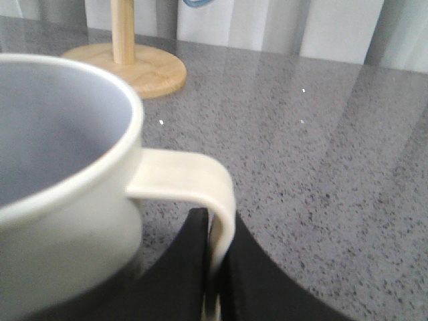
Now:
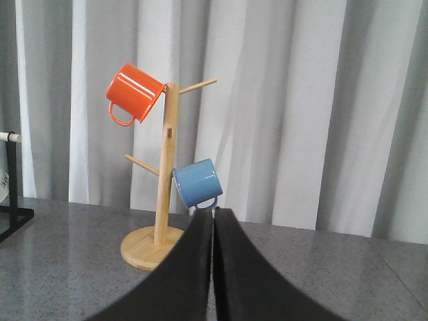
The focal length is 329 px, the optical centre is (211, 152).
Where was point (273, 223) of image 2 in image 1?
[303, 54]
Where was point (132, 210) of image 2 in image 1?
[89, 28]
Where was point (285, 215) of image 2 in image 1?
[322, 40]
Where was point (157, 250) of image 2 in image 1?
[120, 69]
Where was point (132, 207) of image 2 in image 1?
[89, 26]
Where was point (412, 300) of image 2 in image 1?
out of view
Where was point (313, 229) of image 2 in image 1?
[361, 63]
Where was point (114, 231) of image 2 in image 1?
[54, 48]
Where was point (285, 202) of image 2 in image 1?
[326, 18]
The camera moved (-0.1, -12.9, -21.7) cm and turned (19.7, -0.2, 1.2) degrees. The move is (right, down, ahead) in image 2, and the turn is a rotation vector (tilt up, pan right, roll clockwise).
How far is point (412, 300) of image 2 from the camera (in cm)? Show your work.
In image 1: out of view, so can't triangulate
Estimated depth ≈ 51.7 cm
